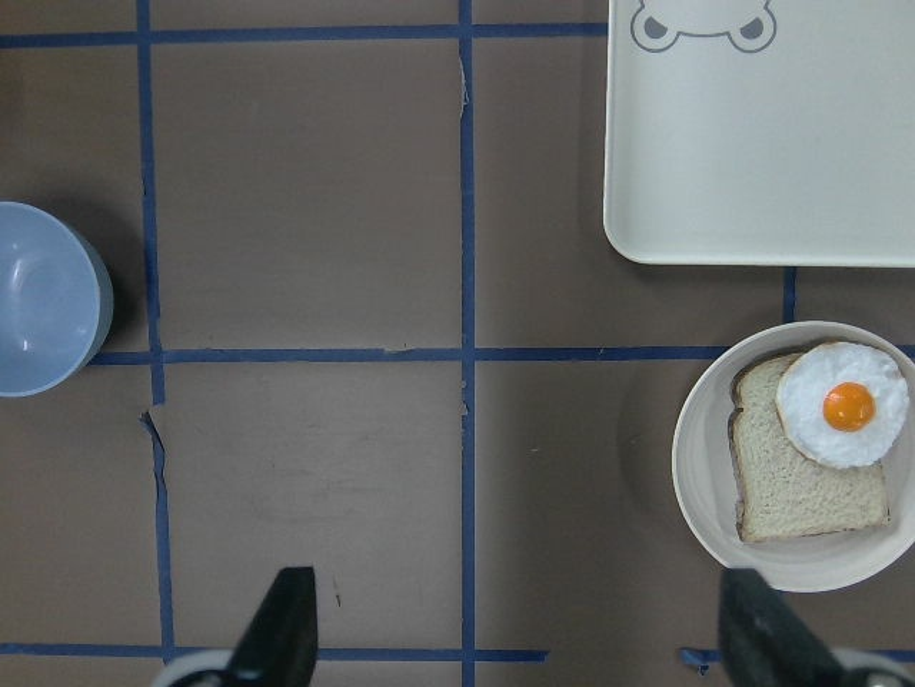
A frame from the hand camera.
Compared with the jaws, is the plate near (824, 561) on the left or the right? right
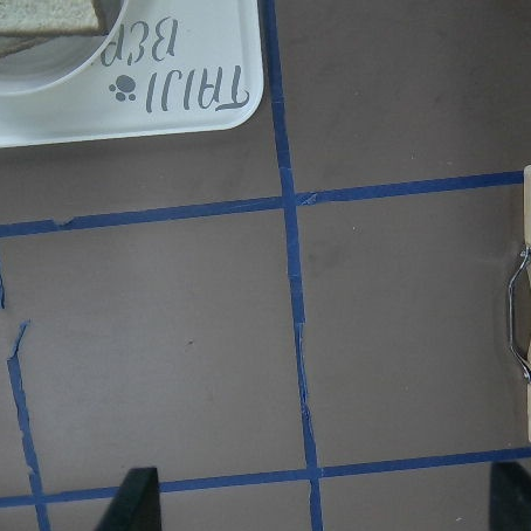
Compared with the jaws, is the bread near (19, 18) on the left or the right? left
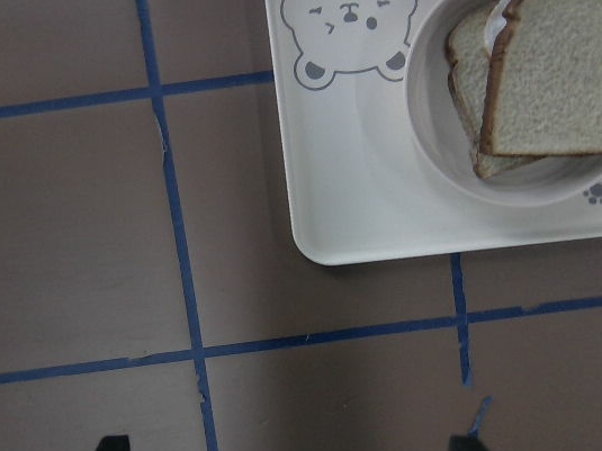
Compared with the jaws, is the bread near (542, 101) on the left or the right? right
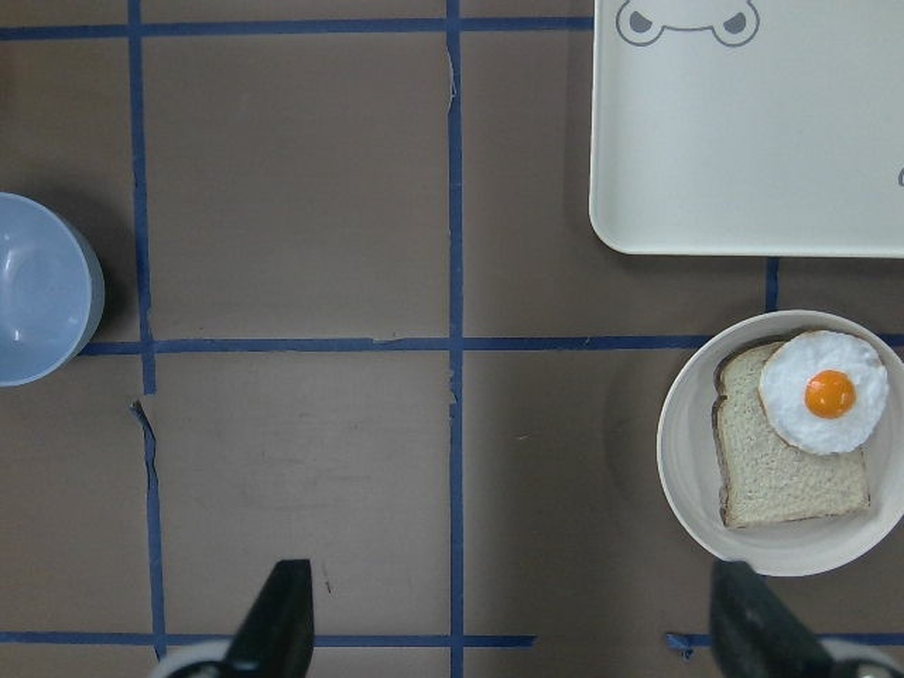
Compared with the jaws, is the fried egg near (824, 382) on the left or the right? right
